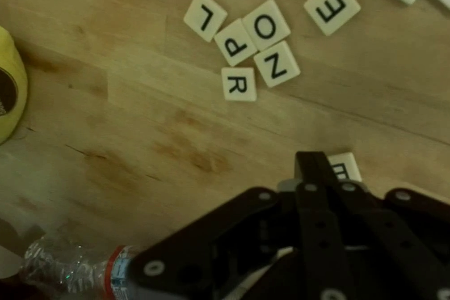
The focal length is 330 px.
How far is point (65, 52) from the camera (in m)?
0.22
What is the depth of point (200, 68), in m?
0.19
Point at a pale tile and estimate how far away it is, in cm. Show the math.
Position in the image: (275, 61)
Opposite edges: (260, 73), (294, 56)
Span in pixels = √((294 - 260)² + (73 - 56)²) = 38 px
Actual span ≈ 1.9 cm
Distance from the camera = focal length × actual span / span in pixels = 330 × 1.9 / 38 = 16.5 cm
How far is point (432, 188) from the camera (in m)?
0.17
